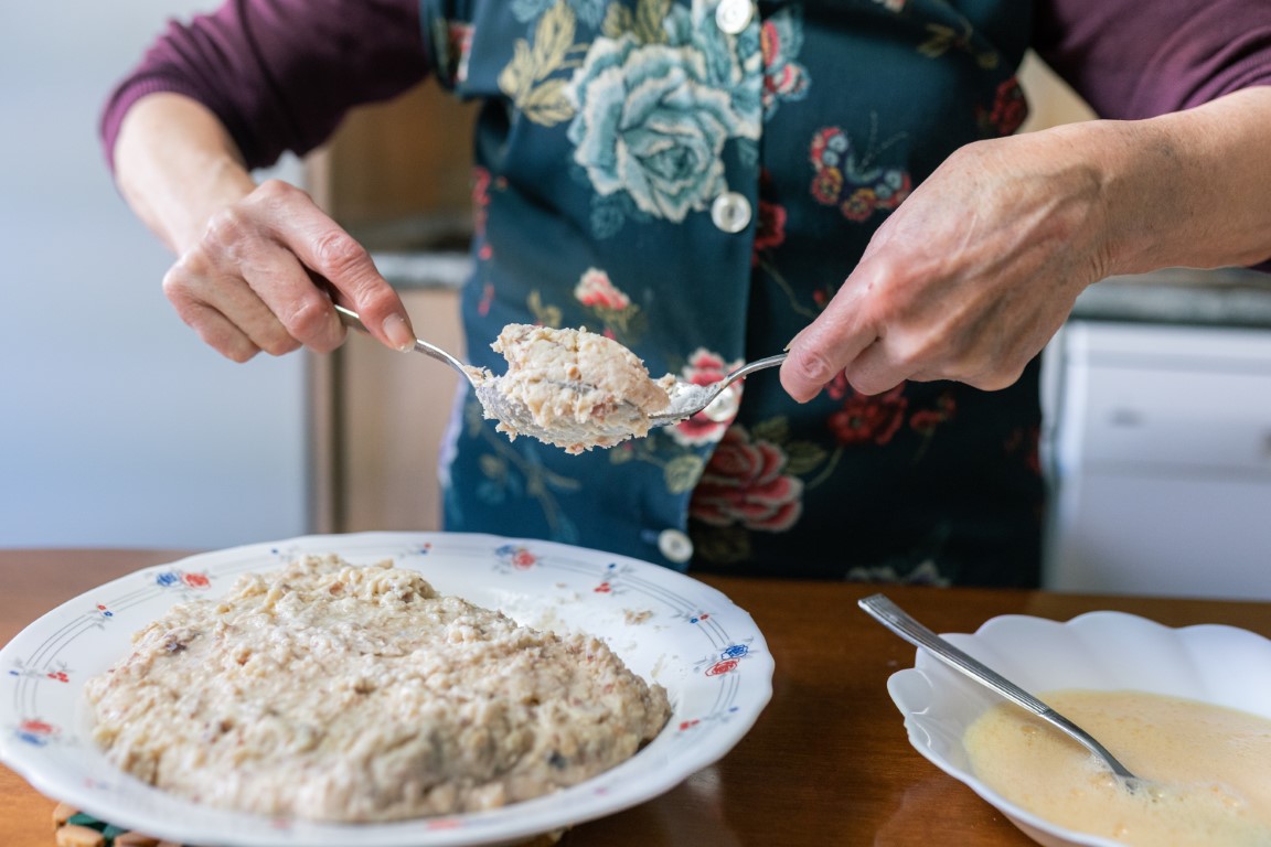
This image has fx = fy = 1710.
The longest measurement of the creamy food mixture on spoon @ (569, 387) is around 72 millimeters.
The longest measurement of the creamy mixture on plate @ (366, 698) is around 185 millimeters.
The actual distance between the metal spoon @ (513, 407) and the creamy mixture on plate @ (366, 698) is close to 144 millimeters.
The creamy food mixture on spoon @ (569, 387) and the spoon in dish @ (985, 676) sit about 180 millimeters from each other.
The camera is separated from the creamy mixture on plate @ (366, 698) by 543 millimeters.
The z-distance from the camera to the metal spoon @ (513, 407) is 645 millimeters.
